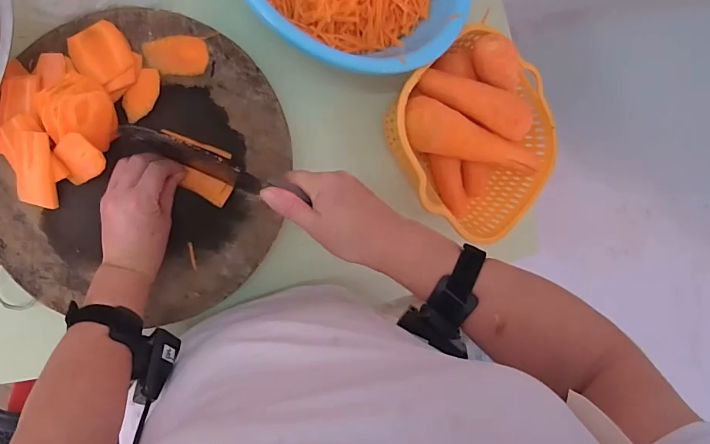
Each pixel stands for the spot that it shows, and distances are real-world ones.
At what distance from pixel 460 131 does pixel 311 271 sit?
23.3 centimetres

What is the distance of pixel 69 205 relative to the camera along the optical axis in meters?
0.41

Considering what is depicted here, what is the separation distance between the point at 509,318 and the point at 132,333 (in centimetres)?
30.9

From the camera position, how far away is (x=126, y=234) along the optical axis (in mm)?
382

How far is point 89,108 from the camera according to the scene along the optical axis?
0.37 metres

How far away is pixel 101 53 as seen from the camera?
39.8cm

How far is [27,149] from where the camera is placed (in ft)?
1.19

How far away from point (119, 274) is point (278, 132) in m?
0.22

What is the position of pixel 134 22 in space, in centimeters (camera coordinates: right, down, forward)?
(-21.5, -21.4, 42.1)

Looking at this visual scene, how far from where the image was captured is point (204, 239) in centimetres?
47.5

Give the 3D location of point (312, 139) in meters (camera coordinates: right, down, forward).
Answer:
(-0.049, -0.099, 0.565)

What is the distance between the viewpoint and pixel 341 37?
499 mm

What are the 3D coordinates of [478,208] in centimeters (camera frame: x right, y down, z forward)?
(16.8, -1.8, 62.0)

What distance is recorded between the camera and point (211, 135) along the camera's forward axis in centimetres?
46.2

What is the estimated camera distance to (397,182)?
607mm
